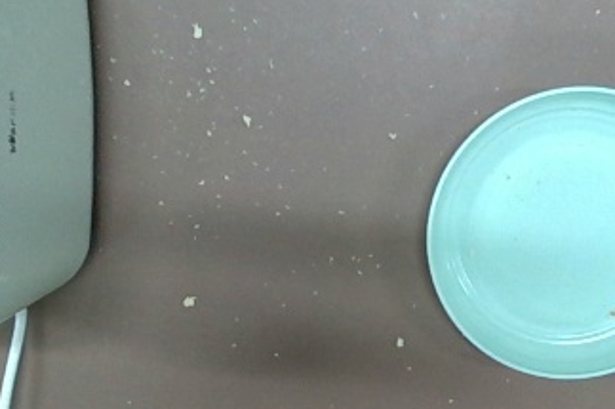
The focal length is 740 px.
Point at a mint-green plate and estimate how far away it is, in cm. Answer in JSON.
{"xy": [579, 210], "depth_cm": 50.7}
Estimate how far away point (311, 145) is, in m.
0.502
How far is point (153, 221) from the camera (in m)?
0.511
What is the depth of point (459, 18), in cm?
48.6
